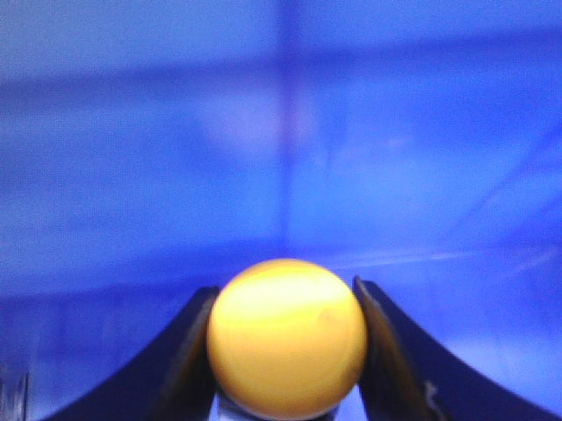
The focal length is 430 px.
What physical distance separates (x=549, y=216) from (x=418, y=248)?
5.2cm

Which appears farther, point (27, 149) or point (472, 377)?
point (27, 149)

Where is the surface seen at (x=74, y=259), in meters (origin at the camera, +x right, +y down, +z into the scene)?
(-0.074, 0.021, 0.159)

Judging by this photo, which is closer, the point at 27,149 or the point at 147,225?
the point at 27,149

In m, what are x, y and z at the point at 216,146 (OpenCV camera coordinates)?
(-0.014, -0.012, 0.099)

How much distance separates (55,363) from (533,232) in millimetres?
204

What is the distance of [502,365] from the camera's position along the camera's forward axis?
167 mm

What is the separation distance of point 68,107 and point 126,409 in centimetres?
5.4

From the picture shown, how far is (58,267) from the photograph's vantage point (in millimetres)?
164

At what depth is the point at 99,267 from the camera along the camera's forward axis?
16.9cm

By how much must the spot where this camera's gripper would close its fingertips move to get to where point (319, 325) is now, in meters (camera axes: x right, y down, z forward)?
(0.006, -0.005, -0.024)

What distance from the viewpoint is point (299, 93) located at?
88 mm

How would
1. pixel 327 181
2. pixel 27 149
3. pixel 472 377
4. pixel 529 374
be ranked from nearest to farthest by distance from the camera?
1. pixel 472 377
2. pixel 27 149
3. pixel 327 181
4. pixel 529 374

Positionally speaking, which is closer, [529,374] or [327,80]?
[327,80]

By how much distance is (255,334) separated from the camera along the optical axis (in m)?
0.091

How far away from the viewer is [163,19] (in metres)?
0.069

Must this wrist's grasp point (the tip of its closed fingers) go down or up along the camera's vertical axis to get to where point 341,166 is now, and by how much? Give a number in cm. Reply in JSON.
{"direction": "up", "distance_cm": 4.1}

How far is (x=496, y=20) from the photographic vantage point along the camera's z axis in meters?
0.079

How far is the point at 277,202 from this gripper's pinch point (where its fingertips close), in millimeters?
35

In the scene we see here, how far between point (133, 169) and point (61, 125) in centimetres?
2.0

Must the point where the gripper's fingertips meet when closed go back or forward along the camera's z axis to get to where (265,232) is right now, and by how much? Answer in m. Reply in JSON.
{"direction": "forward", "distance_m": 0.042}

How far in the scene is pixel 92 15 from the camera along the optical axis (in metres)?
0.067

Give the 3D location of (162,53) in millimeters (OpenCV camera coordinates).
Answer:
(-20, -25, 73)

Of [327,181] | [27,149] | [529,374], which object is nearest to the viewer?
[27,149]

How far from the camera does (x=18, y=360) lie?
0.174 metres

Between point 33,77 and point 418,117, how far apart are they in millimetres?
81

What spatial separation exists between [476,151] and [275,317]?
0.074 meters
